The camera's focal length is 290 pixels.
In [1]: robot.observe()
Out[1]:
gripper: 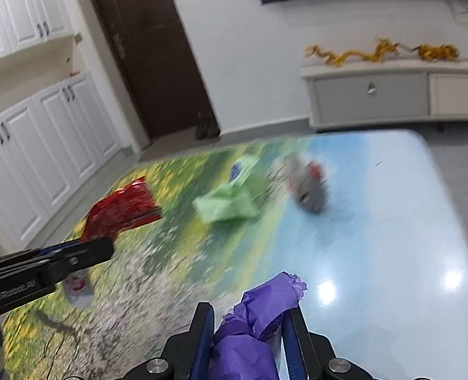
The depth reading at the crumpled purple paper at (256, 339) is ten centimetres.
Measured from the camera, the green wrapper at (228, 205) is thirty-two centimetres away.
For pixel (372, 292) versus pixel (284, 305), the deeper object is pixel (372, 292).
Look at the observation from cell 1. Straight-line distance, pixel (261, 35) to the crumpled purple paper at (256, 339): one hundred sixty-seven centimetres.
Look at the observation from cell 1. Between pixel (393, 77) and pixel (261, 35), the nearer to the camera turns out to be pixel (393, 77).
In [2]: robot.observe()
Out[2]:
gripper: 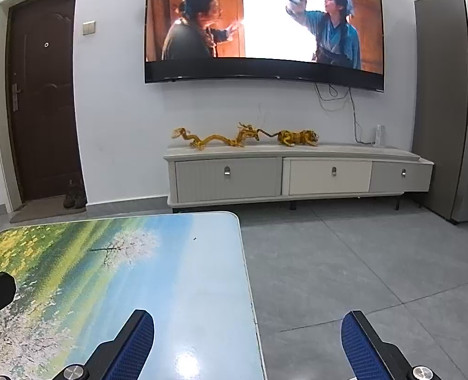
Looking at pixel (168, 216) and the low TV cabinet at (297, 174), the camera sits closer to pixel (168, 216).
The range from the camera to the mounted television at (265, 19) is one hundred fifty-two centimetres.
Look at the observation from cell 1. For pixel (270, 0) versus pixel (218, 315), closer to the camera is pixel (218, 315).
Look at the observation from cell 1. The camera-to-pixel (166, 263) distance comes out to thirty centimetres.
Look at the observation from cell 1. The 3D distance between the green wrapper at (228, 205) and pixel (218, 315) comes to thirteen centimetres.
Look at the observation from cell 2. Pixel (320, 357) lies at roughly seventy-one centimetres from the camera.
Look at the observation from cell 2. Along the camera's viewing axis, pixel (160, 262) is forty centimetres out.
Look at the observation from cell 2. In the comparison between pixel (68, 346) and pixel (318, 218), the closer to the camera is pixel (68, 346).
